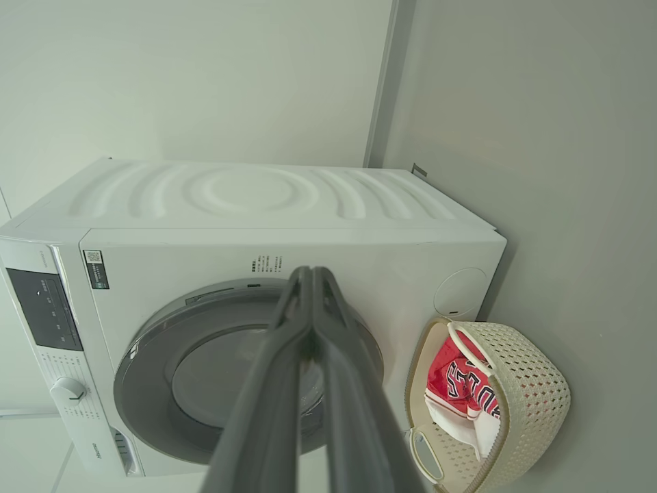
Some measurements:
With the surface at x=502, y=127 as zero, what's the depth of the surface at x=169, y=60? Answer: The gap is 0.198 m.
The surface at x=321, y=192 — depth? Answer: Roughly 0.757 m from the viewpoint.
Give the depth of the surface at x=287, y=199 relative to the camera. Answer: Around 0.692 m.
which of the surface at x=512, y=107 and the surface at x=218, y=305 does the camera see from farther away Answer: The farther one is the surface at x=512, y=107.
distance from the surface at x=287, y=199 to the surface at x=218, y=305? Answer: My estimate is 0.283 m.
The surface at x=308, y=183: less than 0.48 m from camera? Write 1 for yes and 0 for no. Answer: 0
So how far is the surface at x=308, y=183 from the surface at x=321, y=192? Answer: Just about 0.060 m.
